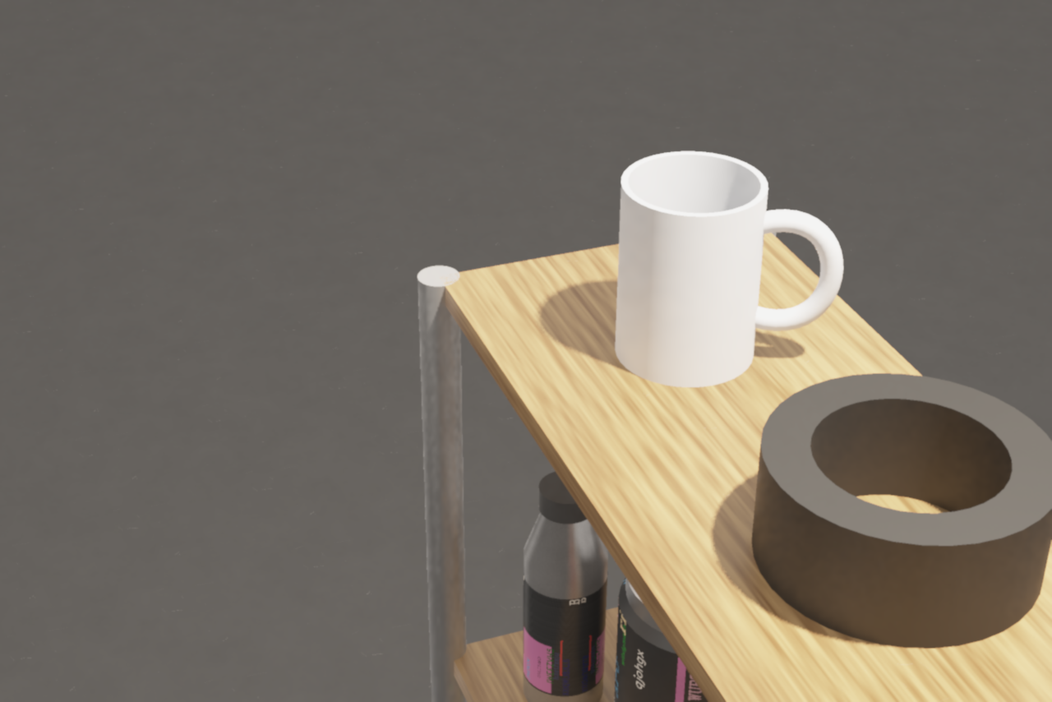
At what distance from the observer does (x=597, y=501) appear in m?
0.714

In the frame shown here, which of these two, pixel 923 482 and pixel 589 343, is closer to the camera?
pixel 923 482

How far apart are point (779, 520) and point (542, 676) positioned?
33.2 centimetres

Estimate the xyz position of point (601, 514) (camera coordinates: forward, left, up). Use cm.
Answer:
(70.6, -3.1, -6.7)

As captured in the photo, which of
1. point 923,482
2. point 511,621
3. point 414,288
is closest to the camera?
point 923,482

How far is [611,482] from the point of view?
72.5 cm

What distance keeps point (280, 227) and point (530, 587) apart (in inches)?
66.58

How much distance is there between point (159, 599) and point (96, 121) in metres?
1.263

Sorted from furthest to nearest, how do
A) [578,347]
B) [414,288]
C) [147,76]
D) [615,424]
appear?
[147,76] → [414,288] → [578,347] → [615,424]

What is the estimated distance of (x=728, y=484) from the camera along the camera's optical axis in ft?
2.376

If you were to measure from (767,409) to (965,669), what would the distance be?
0.583ft

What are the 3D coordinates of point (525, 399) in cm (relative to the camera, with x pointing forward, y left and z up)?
(77.8, 0.0, -2.2)

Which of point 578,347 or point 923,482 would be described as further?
point 578,347

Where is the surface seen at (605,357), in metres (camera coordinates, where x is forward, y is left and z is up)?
(0.810, -0.037, -0.003)

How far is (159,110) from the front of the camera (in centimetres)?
290.1

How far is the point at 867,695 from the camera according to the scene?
2.023 feet

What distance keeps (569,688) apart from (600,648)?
0.090 feet

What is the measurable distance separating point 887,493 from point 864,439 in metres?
0.031

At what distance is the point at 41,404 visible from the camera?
2143 mm

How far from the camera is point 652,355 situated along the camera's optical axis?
0.784m

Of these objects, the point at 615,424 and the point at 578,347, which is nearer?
the point at 615,424

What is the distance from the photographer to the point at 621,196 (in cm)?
77.0

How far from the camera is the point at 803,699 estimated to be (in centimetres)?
61.4
